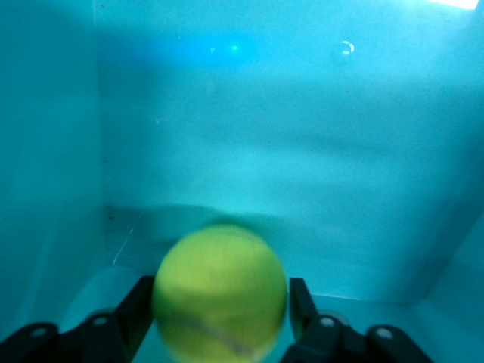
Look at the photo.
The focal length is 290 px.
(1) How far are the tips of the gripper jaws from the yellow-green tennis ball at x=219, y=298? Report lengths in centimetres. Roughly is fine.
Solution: 4 centimetres
